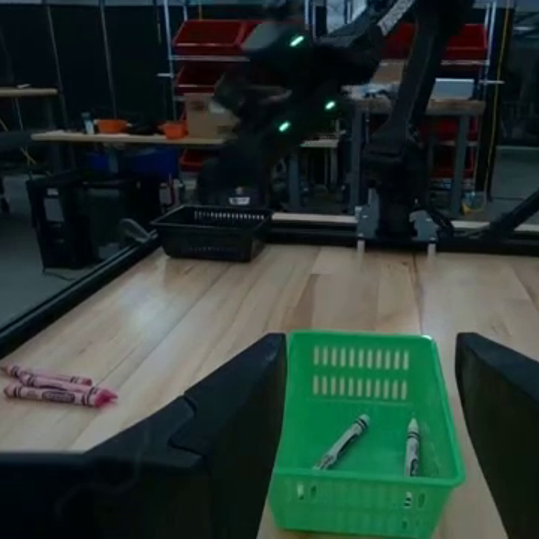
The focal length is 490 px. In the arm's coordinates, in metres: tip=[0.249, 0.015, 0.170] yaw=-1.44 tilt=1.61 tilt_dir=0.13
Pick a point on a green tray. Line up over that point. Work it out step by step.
Green tray: at (358, 373)
Where the gripper would land: below the picture
Offset right in the picture ≈ 0.009 m
Offset up in the picture ≈ 0.235 m
Picture right, in the arm's axes = (cos(yaw), sin(yaw)) = (cos(-1.44), sin(-1.44)) = (0.130, -0.991)
Picture up, in the arm's axes = (-sin(yaw), cos(yaw)) = (0.991, 0.130)
Move = offset right * picture right + offset up * picture up = 0.009 * (0.130, -0.991) + 0.235 * (0.991, 0.130) = (0.234, 0.022) m
New position = tip + move = (0.249, 0.015) + (0.234, 0.022) = (0.483, 0.037) m
Distance to move = sqrt(0.234^2 + 0.022^2) = 0.235 m
Lined up before the move (within 0.02 m)? 0.235 >= 0.02, so no
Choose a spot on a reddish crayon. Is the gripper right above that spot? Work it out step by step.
Reddish crayon: at (12, 369)
Where the gripper would land: below the picture
Offset right in the picture ≈ -0.285 m
Offset up in the picture ≈ 0.269 m
Picture right, in the arm's axes = (cos(yaw), sin(yaw)) = (cos(-1.44), sin(-1.44)) = (0.130, -0.991)
Picture up, in the arm's axes = (-sin(yaw), cos(yaw)) = (0.991, 0.130)
Move = offset right * picture right + offset up * picture up = -0.285 * (0.130, -0.991) + 0.269 * (0.991, 0.130) = (0.230, 0.317) m
New position = tip + move = (0.249, 0.015) + (0.230, 0.317) = (0.479, 0.332) m
Distance to move = sqrt(0.230^2 + 0.317^2) = 0.392 m
Lined up (within 0.02 m)? 0.392 >= 0.02, so no
